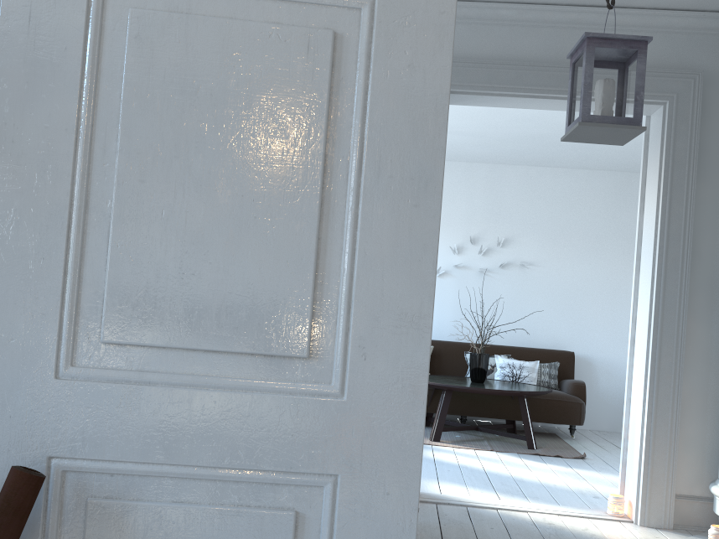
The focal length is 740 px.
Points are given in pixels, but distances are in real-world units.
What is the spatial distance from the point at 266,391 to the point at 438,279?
7.16 meters

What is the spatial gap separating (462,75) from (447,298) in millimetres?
4187

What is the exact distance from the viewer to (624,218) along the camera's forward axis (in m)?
8.10

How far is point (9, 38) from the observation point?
108 centimetres

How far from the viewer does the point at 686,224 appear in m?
4.09

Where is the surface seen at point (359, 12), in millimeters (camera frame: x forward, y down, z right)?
(1138, -386, -1)

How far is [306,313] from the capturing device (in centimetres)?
110

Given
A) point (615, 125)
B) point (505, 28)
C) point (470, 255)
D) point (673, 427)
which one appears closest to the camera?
point (615, 125)

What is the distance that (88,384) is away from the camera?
1.06 metres

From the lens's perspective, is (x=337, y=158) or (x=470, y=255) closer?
(x=337, y=158)

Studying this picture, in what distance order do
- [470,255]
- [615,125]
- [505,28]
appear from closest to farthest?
[615,125] → [505,28] → [470,255]

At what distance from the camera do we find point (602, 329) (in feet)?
26.3

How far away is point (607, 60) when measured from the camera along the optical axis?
2560 mm

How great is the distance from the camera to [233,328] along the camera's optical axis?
1085mm

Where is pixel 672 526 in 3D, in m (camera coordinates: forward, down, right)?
(3.98, 1.38, 1.69)

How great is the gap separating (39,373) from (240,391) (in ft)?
0.95

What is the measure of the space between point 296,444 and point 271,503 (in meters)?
0.10

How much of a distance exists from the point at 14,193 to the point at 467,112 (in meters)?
5.62

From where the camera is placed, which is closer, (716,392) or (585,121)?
(585,121)

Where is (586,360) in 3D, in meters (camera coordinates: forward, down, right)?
(8.02, 0.98, 2.44)

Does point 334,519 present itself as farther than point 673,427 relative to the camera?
No

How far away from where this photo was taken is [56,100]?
3.55 feet

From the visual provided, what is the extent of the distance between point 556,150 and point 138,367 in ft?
22.6
